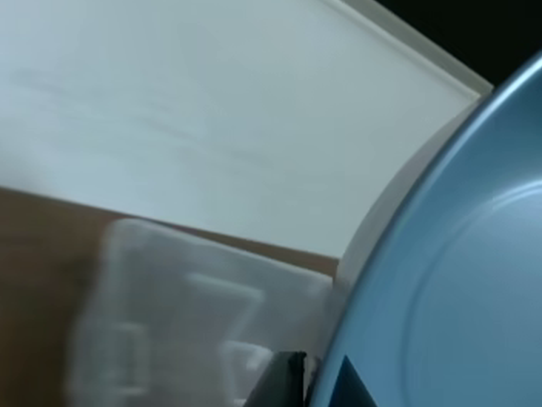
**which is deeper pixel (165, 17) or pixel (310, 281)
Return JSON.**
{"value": "pixel (310, 281)"}

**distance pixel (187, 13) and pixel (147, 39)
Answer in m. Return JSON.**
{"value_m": 0.047}

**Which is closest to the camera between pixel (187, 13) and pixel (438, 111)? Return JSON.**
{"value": "pixel (187, 13)"}

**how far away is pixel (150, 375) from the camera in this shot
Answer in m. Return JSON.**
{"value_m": 0.512}

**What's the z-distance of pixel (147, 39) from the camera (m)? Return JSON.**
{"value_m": 0.492}

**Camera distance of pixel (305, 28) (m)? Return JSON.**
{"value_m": 0.534}

